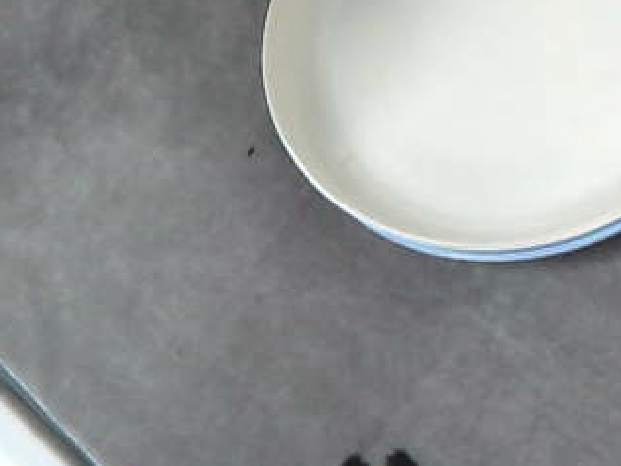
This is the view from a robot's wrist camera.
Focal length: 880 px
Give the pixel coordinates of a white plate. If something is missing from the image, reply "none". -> x=525, y=20
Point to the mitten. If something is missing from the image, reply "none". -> none
